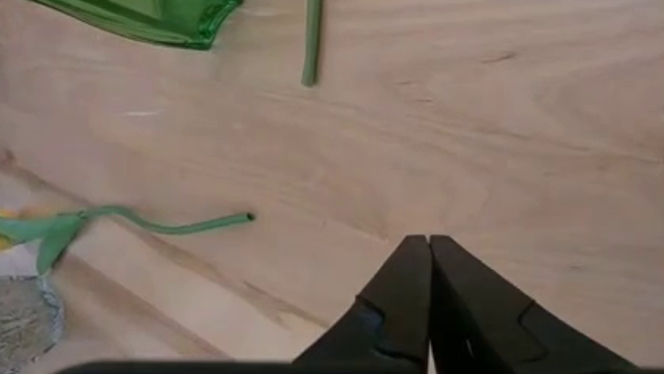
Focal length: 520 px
the spot at pixel [530, 325] range from camera: 65 mm
the spot at pixel [149, 21] observed depth: 205 mm
distance the spot at pixel [149, 21] to the spot at pixel [612, 26]: 168 mm
distance camera to the spot at pixel [612, 26]: 123 mm
